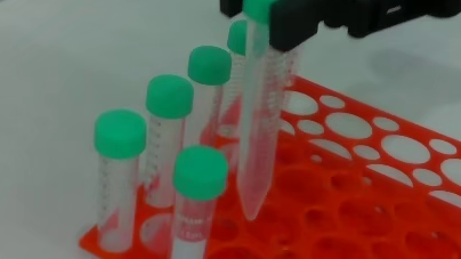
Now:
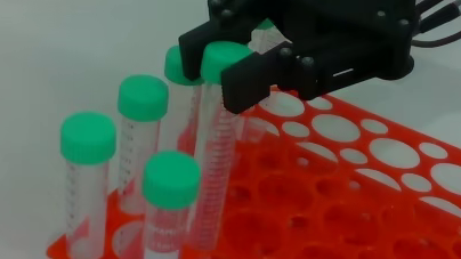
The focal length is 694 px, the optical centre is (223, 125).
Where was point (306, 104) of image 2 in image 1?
[320, 103]
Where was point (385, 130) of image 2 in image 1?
[396, 127]
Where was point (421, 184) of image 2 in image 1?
[432, 178]
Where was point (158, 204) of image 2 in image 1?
[186, 195]
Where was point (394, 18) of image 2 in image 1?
moved
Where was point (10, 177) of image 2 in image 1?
[37, 174]
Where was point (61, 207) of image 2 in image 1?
[86, 202]
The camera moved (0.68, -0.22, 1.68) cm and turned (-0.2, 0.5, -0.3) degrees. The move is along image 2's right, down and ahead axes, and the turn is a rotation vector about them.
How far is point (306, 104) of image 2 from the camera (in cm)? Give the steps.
Match in image 1: (320, 103)
Lens distortion: small
Without the rotation = (320, 103) rotated by (0.2, -0.5, 0.3) degrees = (314, 101)
Shift in x = 314 - 306 = 8 px, too small to triangulate
Depth by eye ~ 41.9 cm
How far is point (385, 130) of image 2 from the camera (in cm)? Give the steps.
Match in image 1: (396, 127)
Lens distortion: small
Without the rotation = (396, 127) rotated by (0.2, -0.5, 0.3) degrees = (390, 125)
Shift in x = 390 - 385 = 5 px, too small to triangulate
Depth by eye ~ 41.9 cm
